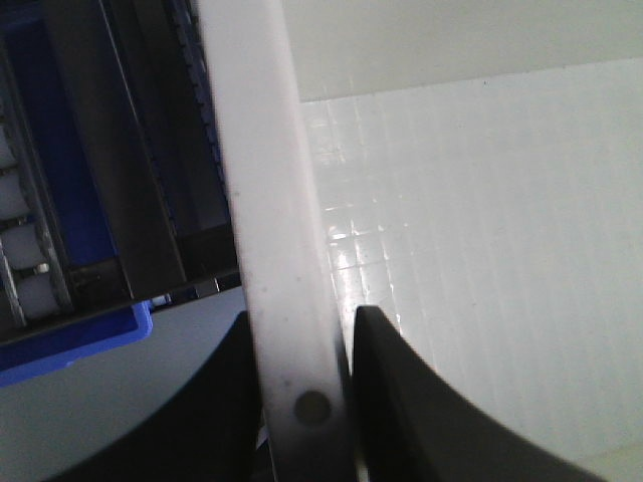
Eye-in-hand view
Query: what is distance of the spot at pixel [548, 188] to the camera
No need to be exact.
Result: 12 inches
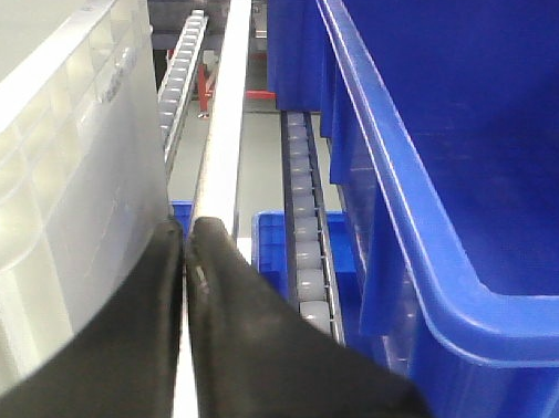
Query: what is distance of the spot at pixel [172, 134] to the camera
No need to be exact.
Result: 25 inches
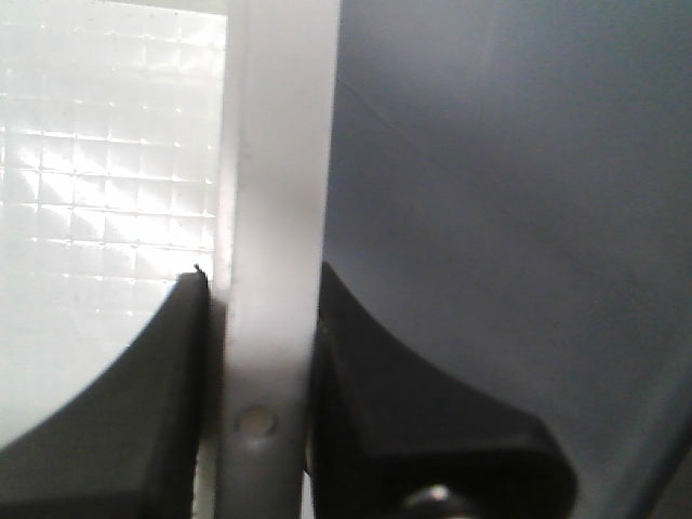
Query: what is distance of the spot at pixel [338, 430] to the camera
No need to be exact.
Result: 3 inches
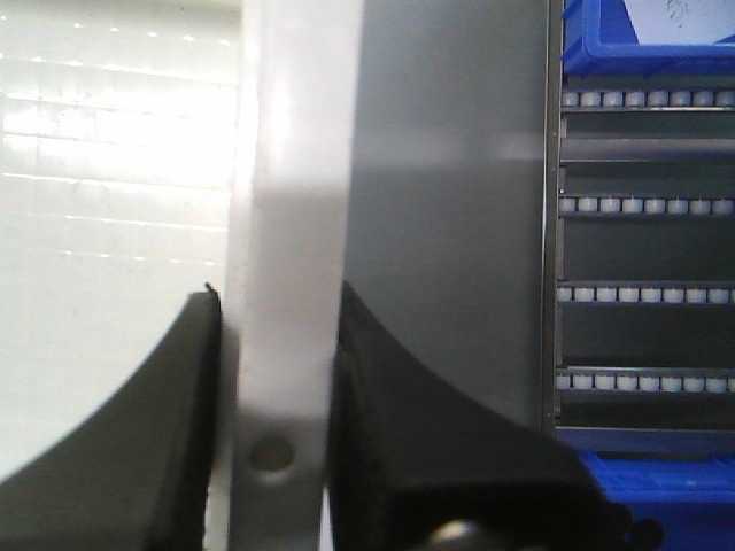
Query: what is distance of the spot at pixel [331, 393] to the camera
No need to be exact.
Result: 4 inches
